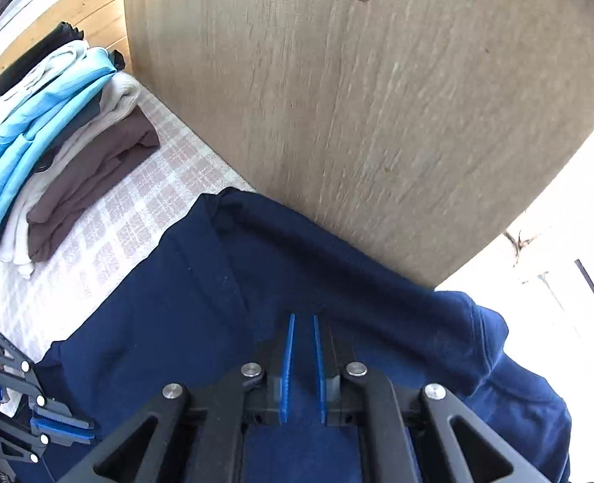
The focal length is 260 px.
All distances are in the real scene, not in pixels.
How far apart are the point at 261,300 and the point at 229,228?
5.3 cm

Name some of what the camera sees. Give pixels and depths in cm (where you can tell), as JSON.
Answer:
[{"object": "checked bedcover", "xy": [136, 208], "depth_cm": 19.3}, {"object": "wooden board", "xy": [345, 120]}]

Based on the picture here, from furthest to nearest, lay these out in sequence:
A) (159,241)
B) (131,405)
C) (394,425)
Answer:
(159,241)
(131,405)
(394,425)

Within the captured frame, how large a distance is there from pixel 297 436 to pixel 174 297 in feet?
0.37

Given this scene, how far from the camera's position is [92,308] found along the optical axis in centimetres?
15.7

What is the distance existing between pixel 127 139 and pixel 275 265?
19.5cm

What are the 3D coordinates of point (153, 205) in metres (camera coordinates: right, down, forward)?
(-0.122, -0.032, 0.192)

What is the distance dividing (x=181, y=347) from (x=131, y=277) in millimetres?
63

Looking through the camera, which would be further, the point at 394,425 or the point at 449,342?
the point at 449,342

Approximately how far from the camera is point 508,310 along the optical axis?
13.4 cm

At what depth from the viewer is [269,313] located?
140 millimetres

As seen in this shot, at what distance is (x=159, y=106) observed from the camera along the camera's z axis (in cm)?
26.0

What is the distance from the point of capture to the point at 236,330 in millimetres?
138

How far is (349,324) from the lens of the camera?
135mm

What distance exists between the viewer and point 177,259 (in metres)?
0.16

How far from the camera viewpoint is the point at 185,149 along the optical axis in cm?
21.6

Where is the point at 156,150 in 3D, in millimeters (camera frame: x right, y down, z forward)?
(-142, -93, 221)

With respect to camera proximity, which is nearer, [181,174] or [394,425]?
[394,425]
